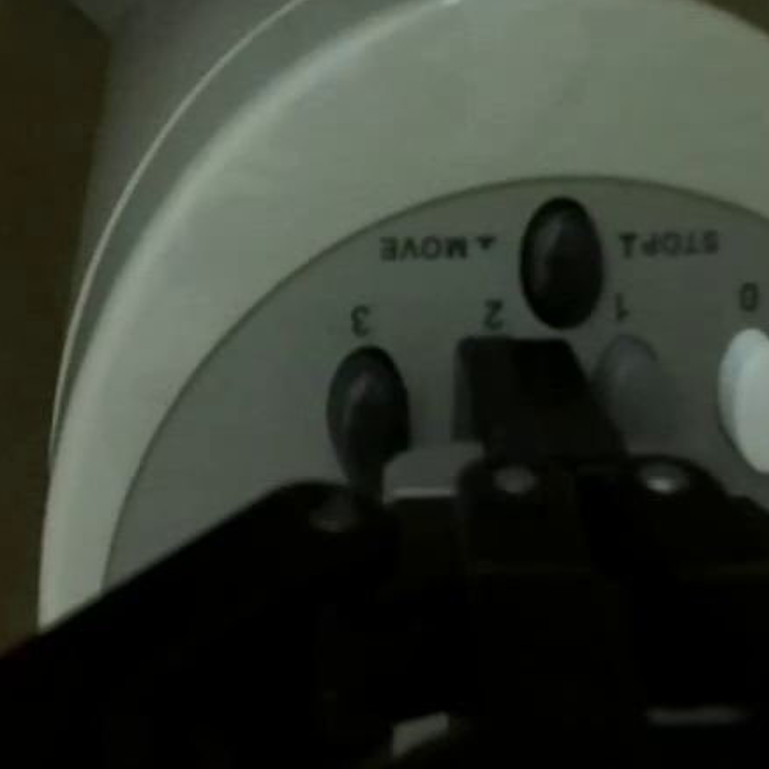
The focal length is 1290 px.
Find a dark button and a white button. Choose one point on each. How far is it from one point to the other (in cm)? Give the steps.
Dark button: pixel (369, 411), depth ≈ 16.6 cm
White button: pixel (762, 401), depth ≈ 17.2 cm
Gap in the image plane ≈ 5.3 cm
Depth gap = 17.2 - 16.6 = 0.6 cm
Total distance = √(gap in the image plane² + depth gap²) = √(5.3² + 0.6²) = 5.3 cm
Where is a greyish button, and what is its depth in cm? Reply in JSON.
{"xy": [632, 385], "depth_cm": 16.9}
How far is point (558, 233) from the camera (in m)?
0.17
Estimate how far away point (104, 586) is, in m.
0.17
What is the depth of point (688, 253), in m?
0.17
